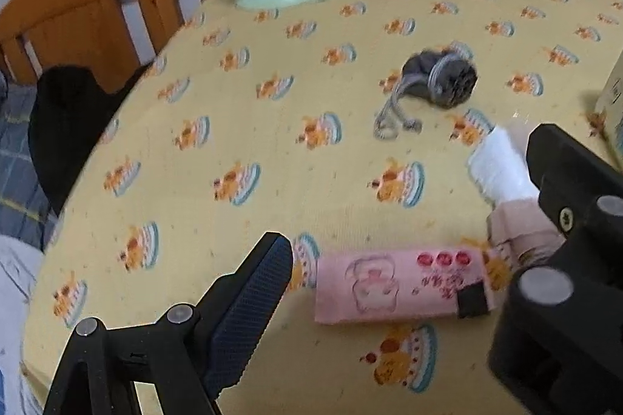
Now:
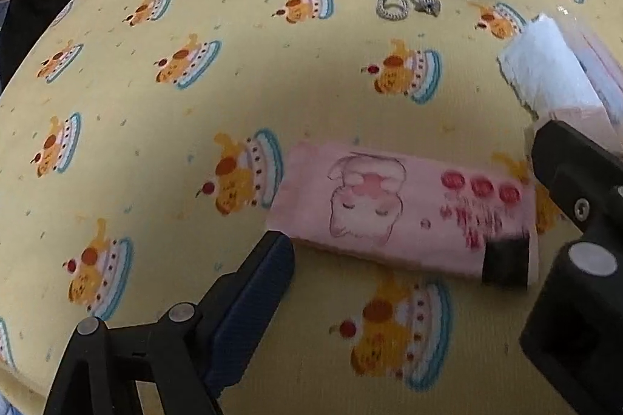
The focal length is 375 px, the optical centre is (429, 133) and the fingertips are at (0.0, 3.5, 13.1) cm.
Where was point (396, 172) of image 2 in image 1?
[389, 265]
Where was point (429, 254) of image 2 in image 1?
[421, 309]
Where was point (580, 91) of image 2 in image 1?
[523, 188]
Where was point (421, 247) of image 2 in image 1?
[415, 306]
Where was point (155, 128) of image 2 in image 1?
[223, 236]
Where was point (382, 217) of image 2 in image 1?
[387, 295]
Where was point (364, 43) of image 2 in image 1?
[367, 163]
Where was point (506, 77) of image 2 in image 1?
[472, 178]
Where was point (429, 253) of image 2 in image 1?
[420, 308]
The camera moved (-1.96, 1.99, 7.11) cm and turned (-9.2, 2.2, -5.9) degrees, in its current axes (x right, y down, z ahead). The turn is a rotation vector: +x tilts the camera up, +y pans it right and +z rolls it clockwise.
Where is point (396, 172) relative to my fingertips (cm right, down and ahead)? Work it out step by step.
In image 1: (389, 265)
Lens distortion: too large to triangulate
Depth by eye ≈ 13.1 cm
Right of the camera = (x − centre x) × depth ÷ focal length = (396 − 429) × 13.1 ÷ 375 = -1.2 cm
Down from the camera = (y − centre y) × depth ÷ focal length = (172 − 133) × 13.1 ÷ 375 = 1.4 cm
Offset = (right, down, depth) − fingertips = (-1.2, 1.4, 13.1) − (0.0, 3.5, 13.1) = (-1.2, -2.1, 0.0) cm
Between the fingers? no
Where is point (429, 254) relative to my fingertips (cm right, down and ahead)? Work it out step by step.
In image 1: (421, 309)
Lens distortion: too large to triangulate
Depth by eye ≈ 11.4 cm
Right of the camera = (x − centre x) × depth ÷ focal length = (429 − 429) × 11.4 ÷ 375 = 0.0 cm
Down from the camera = (y − centre y) × depth ÷ focal length = (254 − 133) × 11.4 ÷ 375 = 3.7 cm
Offset = (right, down, depth) − fingertips = (0.0, 3.7, 11.4) − (0.0, 3.5, 13.1) = (0.0, 0.2, -1.7) cm
Between the fingers? yes
